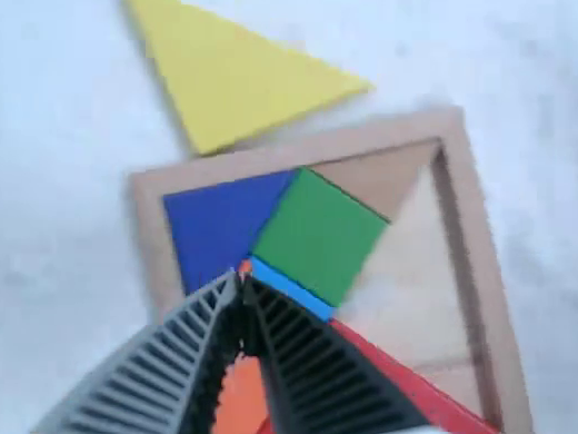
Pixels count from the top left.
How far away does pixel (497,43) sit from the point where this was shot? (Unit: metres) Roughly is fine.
approx. 0.17 m
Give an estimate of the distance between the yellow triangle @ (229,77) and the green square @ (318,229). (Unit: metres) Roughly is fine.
approx. 0.06 m
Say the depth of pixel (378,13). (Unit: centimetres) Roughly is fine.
approx. 17 cm
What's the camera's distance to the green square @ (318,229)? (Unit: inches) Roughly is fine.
approx. 7 in
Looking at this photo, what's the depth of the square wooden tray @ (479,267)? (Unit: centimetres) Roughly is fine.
approx. 18 cm
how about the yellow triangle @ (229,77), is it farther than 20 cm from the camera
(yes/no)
no
